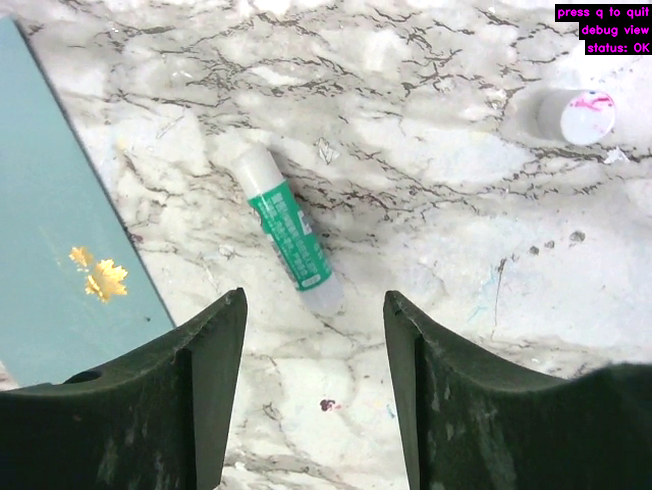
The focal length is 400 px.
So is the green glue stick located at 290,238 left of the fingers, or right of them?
left
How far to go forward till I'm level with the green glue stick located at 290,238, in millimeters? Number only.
33
